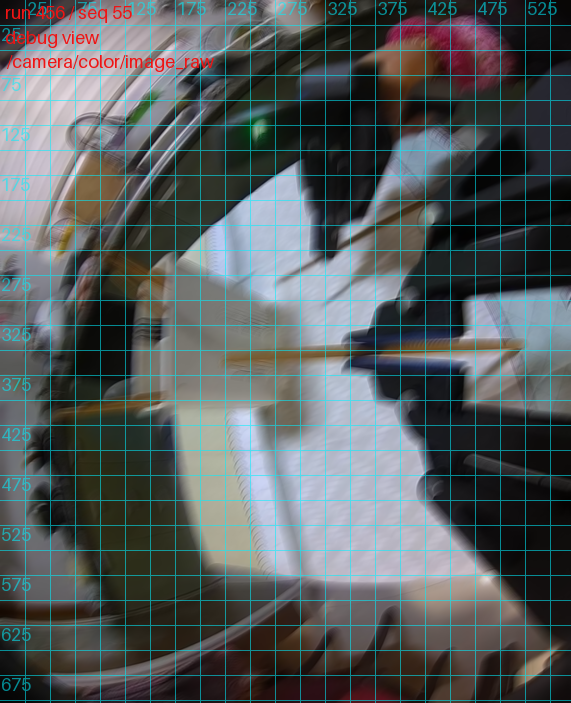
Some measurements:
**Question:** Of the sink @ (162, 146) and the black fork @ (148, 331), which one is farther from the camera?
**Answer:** The sink sits farther back.

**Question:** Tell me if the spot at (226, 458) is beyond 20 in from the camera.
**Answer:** No

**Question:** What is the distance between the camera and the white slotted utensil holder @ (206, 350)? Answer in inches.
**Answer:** About 9.3 in.

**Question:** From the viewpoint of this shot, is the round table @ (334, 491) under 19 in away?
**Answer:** Yes

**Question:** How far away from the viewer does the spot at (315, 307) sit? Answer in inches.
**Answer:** It's 12.4 in away.

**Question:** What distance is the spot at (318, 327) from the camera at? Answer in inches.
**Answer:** Roughly 12.2 in from the viewpoint.

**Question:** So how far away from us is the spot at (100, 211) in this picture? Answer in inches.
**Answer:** The depth is 38.4 in.

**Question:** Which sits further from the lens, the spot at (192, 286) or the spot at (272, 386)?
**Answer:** The spot at (272, 386) lies farther out.

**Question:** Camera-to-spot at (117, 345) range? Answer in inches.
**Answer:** 44.5 in or so.

